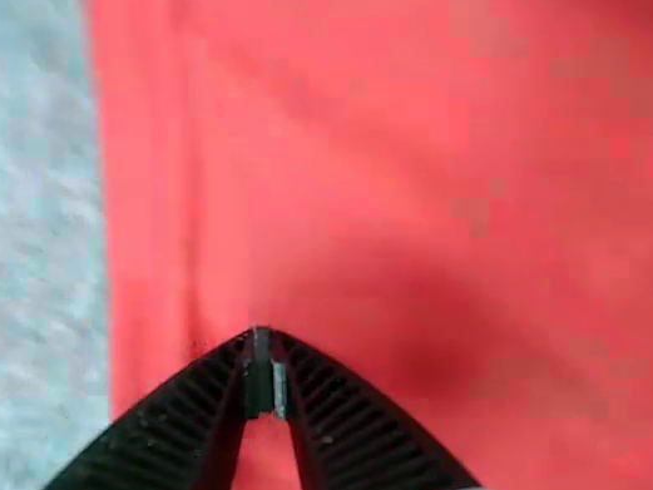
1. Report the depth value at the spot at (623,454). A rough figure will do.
141 millimeters.
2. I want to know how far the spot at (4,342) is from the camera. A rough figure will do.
124 millimeters.
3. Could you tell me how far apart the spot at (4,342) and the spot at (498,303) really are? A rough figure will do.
112 millimeters.
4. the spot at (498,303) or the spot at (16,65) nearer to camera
The spot at (16,65).
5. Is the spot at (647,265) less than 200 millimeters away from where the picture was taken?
Yes.
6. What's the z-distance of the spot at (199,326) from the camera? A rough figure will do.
127 millimeters.
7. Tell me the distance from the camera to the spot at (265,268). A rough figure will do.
126 millimeters.
